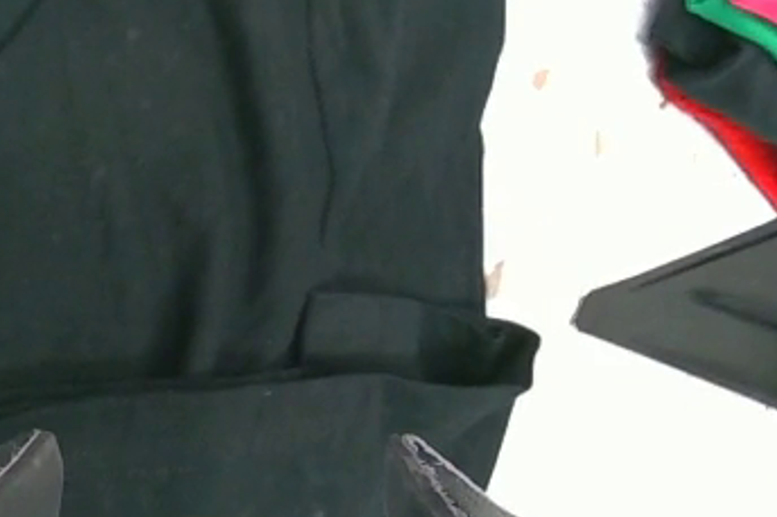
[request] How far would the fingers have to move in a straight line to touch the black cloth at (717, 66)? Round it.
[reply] Looks like 40 centimeters.
